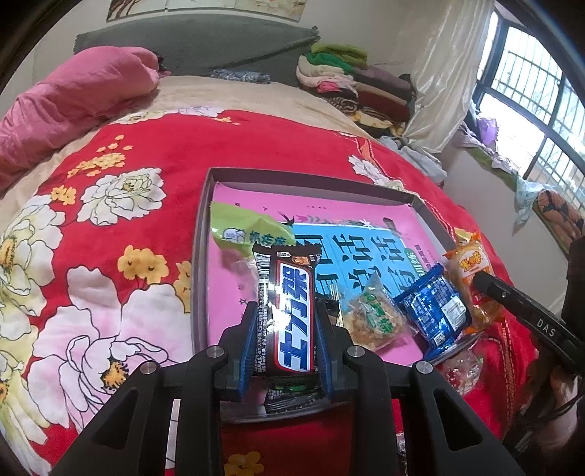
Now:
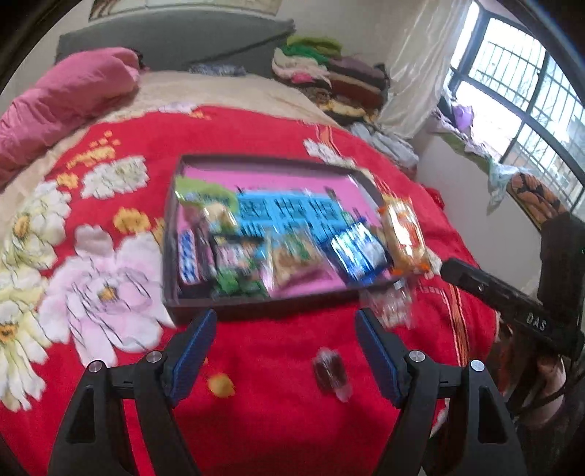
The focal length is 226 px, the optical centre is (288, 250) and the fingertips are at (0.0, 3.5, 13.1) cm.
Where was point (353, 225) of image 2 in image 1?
[431, 276]
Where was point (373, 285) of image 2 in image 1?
[451, 350]
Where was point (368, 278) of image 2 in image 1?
[447, 343]
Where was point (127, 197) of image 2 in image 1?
[135, 226]
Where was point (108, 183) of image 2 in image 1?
[111, 203]
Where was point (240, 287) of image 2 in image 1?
[311, 383]
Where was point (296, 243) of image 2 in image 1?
[374, 307]
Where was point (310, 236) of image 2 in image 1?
[384, 292]
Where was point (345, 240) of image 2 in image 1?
[425, 296]
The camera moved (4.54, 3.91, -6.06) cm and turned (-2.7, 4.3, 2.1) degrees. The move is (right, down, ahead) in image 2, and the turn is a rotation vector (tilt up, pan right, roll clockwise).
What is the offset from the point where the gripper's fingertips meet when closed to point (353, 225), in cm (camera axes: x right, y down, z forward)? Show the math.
Match in image 1: (431, 276)
Lens distortion: too large to triangulate
Depth ≈ 24.8 cm
Right of the camera ≈ 7.4 cm
Down from the camera ≈ -2.9 cm
From the fingertips = (right, down, depth) - fingertips = (7.4, -2.9, 24.8) - (0.0, 3.5, 13.1) = (7.4, -6.4, 11.7) cm
Between the fingers? no
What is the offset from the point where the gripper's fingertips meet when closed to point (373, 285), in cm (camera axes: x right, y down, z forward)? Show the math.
Match in image 1: (451, 350)
Lens distortion: too large to triangulate
Depth ≈ 20.6 cm
Right of the camera ≈ 8.3 cm
Down from the camera ≈ 3.3 cm
From the fingertips = (right, down, depth) - fingertips = (8.3, 3.3, 20.6) - (0.0, 3.5, 13.1) = (8.3, -0.2, 7.5) cm
Between the fingers? no
